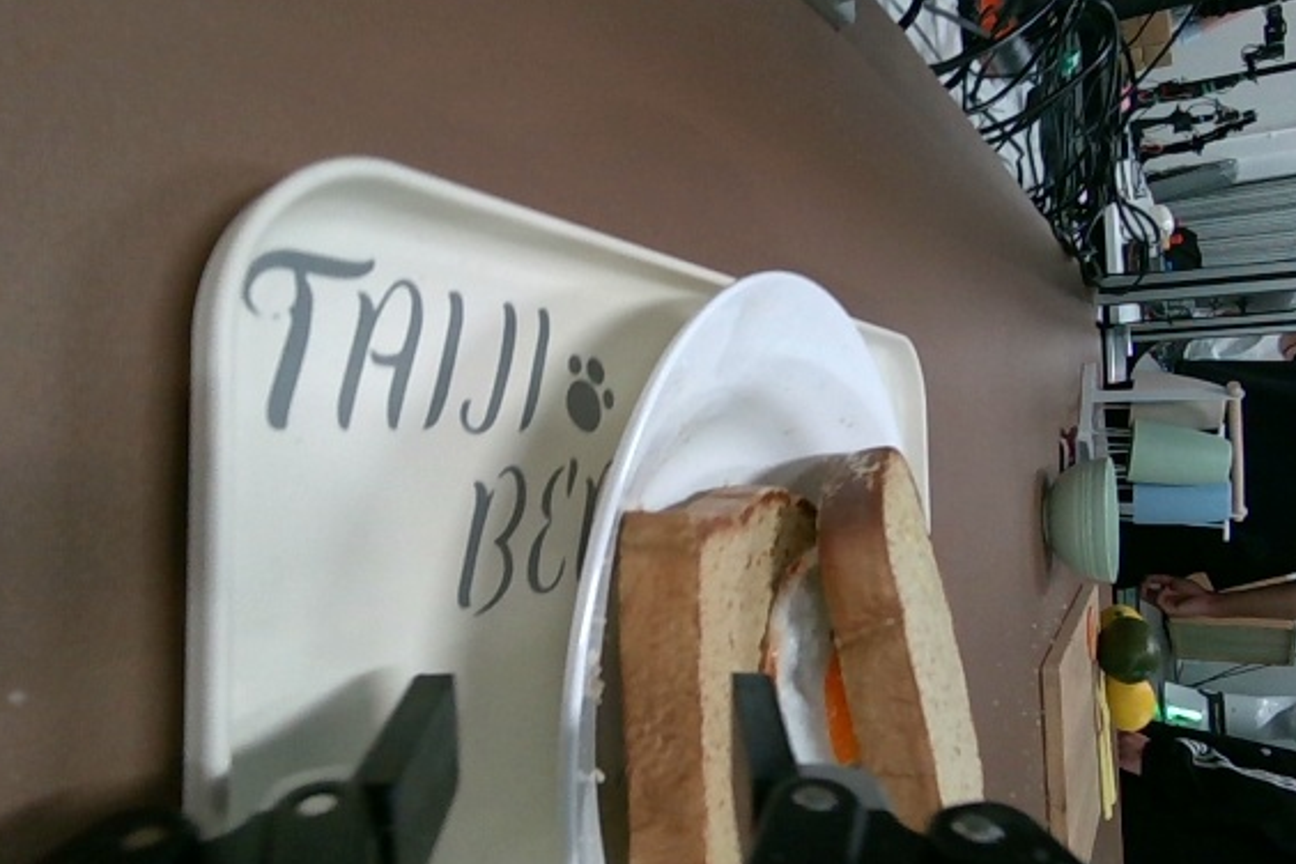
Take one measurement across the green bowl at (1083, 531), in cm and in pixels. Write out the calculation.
Actual size ≈ 10.3 cm
Edge pixels: (1081, 463), (1081, 573)
Size in pixels = 573 - 463 = 110 px
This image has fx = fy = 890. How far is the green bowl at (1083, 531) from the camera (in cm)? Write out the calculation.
Distance = focal length × actual size / size in pixels = 890 × 10.3 / 110 = 83.3 cm
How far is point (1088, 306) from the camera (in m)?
1.308
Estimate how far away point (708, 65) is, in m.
0.299
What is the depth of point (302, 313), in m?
0.155
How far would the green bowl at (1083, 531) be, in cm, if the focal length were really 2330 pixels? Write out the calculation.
Distance = focal length × actual size / size in pixels = 2330 × 10.3 / 110 = 218.2 cm
